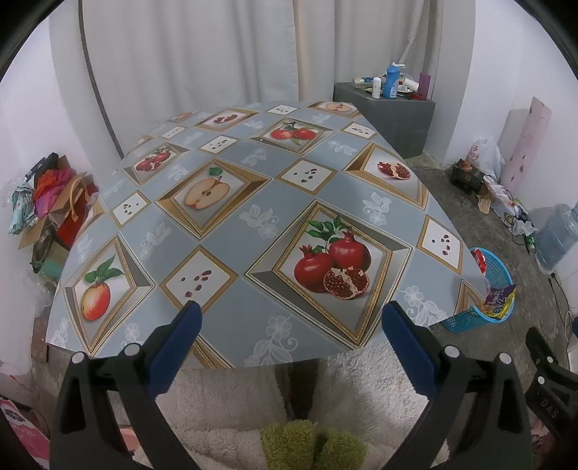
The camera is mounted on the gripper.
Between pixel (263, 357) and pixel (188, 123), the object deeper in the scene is pixel (188, 123).
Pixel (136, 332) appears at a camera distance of 7 in.
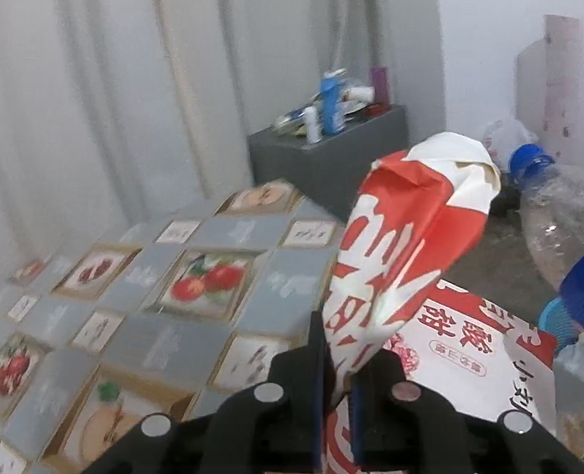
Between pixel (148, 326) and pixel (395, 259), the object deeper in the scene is pixel (148, 326).
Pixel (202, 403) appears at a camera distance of 11 in.
